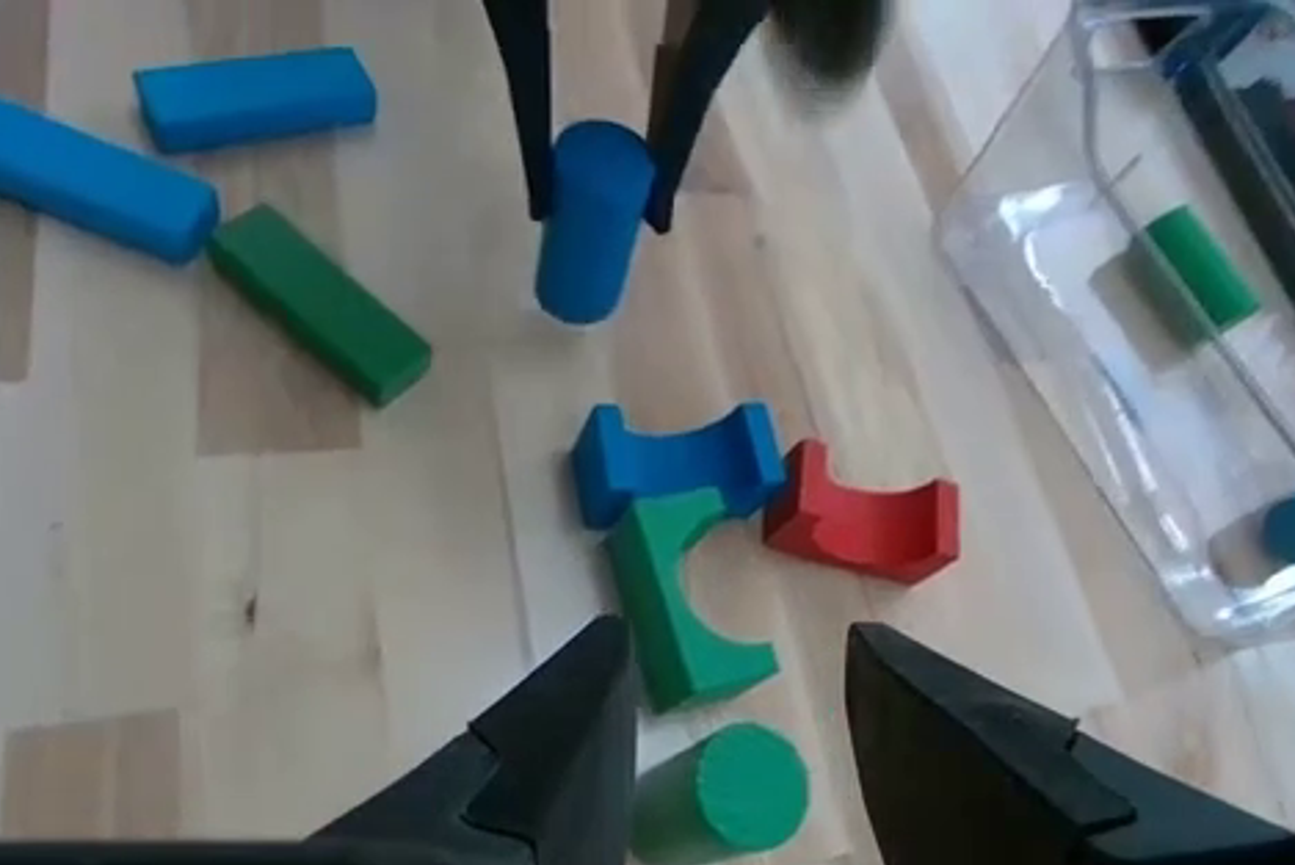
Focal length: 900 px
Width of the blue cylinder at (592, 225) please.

roughly 2.7 cm

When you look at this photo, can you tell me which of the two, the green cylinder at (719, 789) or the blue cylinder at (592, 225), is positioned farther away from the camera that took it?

the blue cylinder

